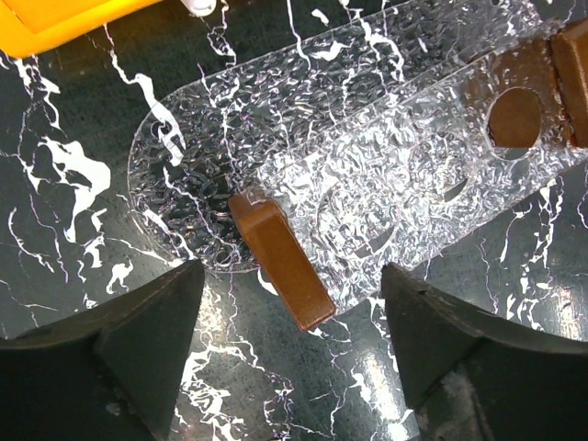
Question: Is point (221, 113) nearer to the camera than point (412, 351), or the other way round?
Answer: point (412, 351)

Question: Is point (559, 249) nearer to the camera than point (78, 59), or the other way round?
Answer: point (78, 59)

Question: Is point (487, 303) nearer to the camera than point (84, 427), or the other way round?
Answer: point (84, 427)

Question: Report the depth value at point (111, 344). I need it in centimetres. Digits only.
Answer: 7.5

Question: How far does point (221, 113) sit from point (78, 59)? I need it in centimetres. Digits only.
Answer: 7.8

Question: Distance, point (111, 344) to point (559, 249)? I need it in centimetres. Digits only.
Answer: 33.8

